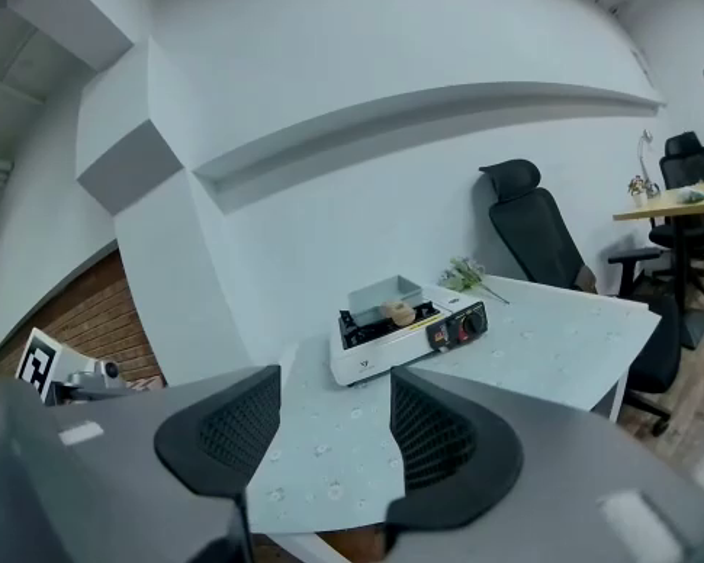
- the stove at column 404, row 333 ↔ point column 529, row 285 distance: 43.7 cm
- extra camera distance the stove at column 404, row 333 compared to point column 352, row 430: 10.6 cm
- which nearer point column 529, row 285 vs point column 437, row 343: point column 437, row 343
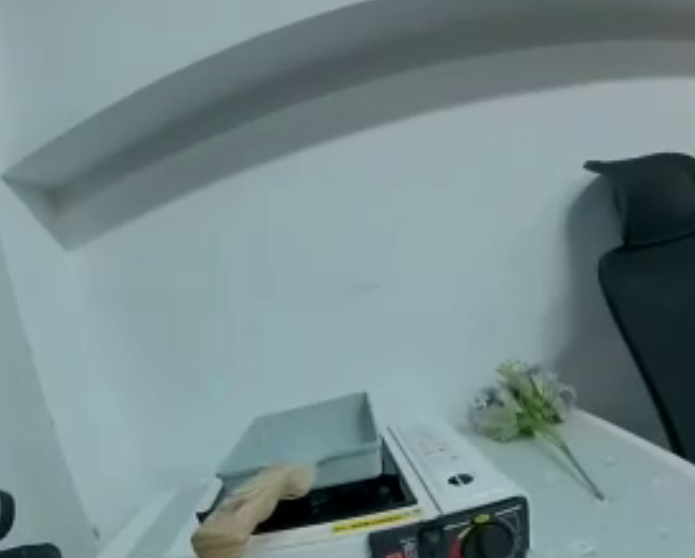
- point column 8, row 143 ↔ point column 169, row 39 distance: 35.8 cm
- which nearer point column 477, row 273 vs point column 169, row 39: point column 169, row 39
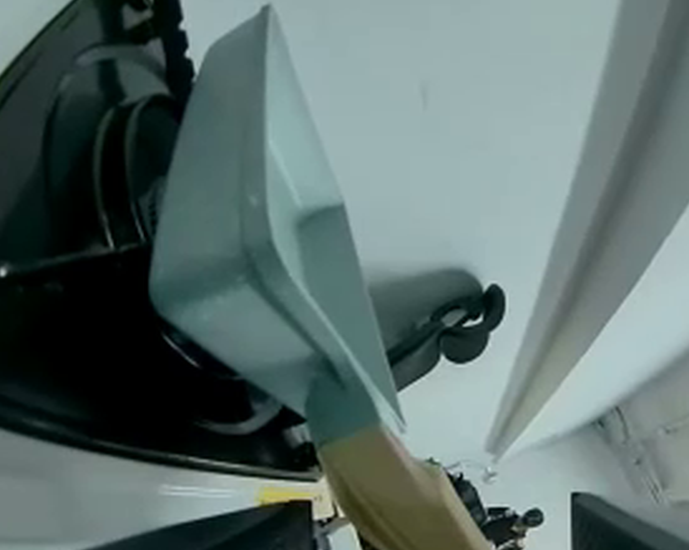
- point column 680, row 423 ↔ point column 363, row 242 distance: 368.0 cm
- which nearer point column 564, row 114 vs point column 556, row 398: point column 564, row 114
